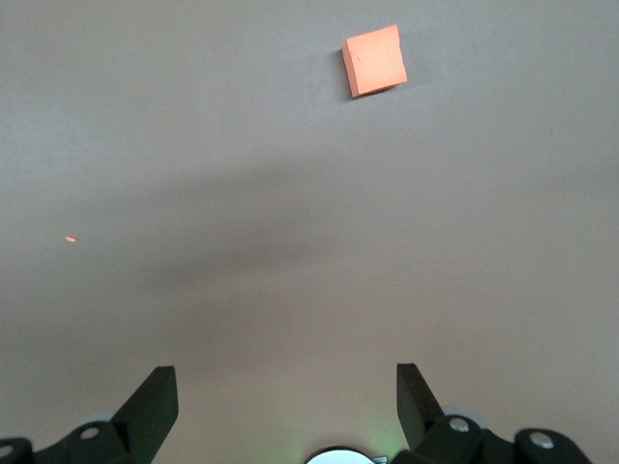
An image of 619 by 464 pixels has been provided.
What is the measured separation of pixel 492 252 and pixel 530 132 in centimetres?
17.8

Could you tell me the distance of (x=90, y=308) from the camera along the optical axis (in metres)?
0.58

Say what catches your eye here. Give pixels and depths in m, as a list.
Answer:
- orange block (374, 60): 0.441 m

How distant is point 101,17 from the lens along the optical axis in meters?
0.46

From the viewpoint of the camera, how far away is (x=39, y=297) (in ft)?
1.87

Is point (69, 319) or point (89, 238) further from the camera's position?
point (69, 319)

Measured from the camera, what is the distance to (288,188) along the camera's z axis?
529 mm

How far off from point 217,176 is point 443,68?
1.101 feet

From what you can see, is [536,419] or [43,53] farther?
[536,419]

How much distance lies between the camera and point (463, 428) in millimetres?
101

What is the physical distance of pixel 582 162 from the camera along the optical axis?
0.52 meters

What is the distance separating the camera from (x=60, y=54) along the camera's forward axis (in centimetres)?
47.2

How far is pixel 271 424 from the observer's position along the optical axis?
0.65 meters

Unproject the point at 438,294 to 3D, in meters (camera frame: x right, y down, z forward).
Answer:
(0.197, 0.095, 0.582)

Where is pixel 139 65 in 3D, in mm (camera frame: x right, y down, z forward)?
(-222, -217, 478)

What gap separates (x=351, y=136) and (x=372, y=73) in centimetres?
8.9

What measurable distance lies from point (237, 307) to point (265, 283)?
61 millimetres
